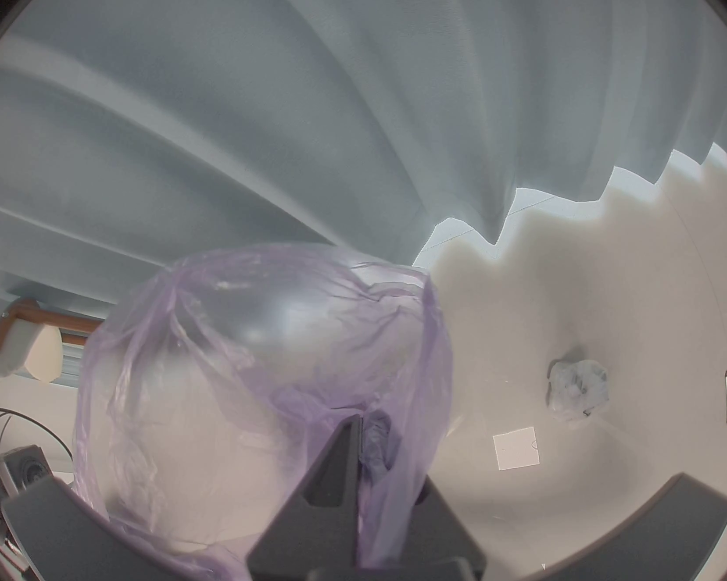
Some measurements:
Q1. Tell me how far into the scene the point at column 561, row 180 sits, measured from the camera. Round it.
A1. 30 centimetres

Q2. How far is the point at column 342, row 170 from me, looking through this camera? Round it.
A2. 26 centimetres

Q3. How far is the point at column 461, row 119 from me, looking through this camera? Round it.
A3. 19 centimetres

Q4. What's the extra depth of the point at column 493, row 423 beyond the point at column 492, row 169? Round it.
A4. 10 centimetres

